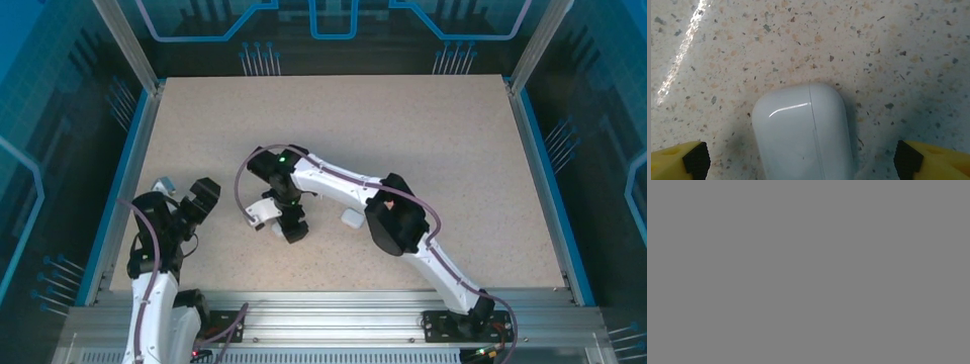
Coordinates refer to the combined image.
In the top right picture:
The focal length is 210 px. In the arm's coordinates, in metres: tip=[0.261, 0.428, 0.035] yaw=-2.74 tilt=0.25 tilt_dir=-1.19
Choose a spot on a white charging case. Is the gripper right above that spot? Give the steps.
White charging case: pixel (800, 141)
Where the gripper would land: (801, 150)
Offset right in the image ≈ 0.000 m
Offset up in the image ≈ 0.004 m
Image right, in the arm's axes = (cos(yaw), sin(yaw)) = (cos(-2.74), sin(-2.74)) = (-0.920, -0.391)
Image up, in the arm's axes = (-sin(yaw), cos(yaw)) = (0.391, -0.920)
Move = offset right · image right + offset up · image up = 0.000 · (-0.920, -0.391) + 0.004 · (0.391, -0.920) = (0.002, -0.004) m
New position = tip + move = (0.261, 0.428) + (0.002, -0.004) = (0.263, 0.424) m
Distance to move = √(0.002² + (-0.004)²) = 0.004 m
Lined up (within 0.02 m)? 0.004 < 0.02, so yes
